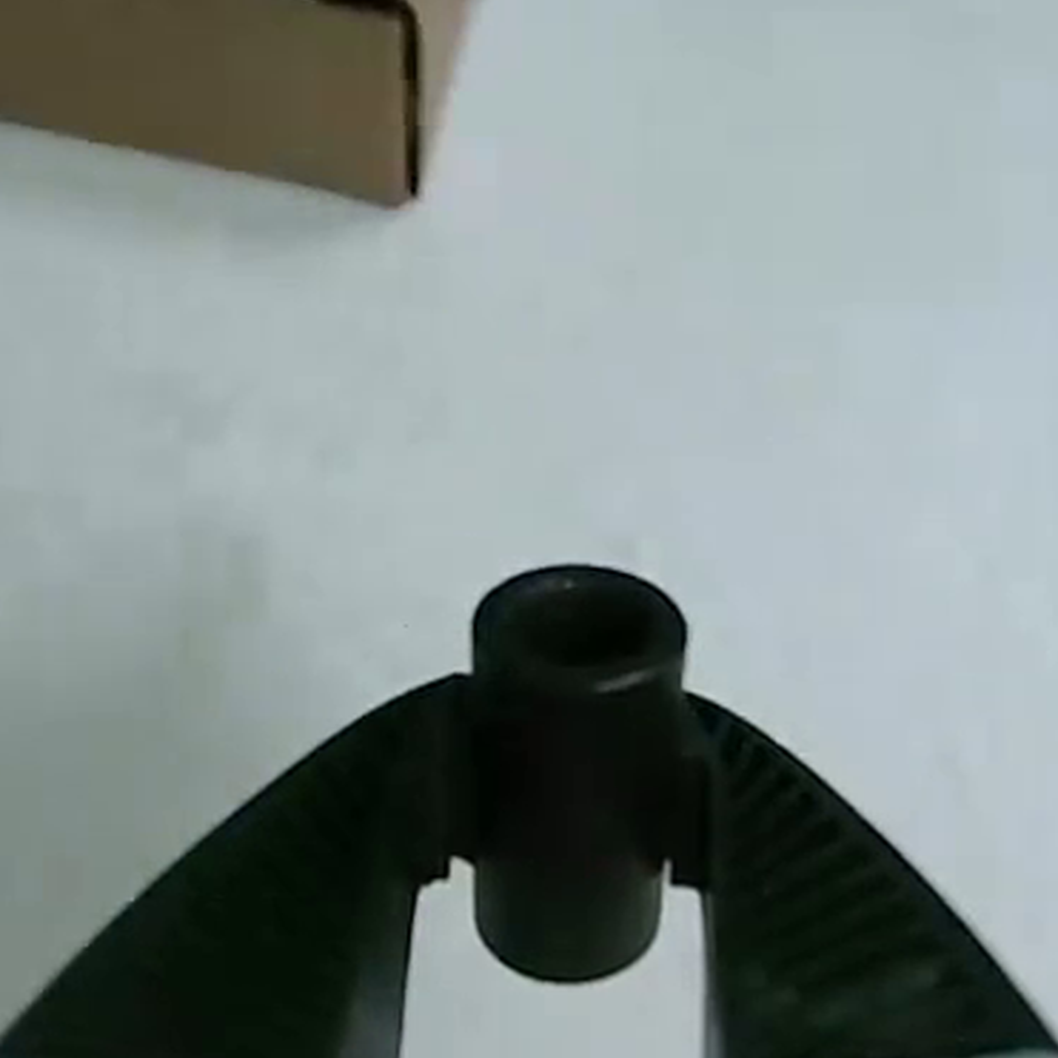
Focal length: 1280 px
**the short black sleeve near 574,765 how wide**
It measures about 2.3cm.

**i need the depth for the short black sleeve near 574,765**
It's roughly 11.9cm from the lens.

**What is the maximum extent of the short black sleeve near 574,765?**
About 4.3cm.

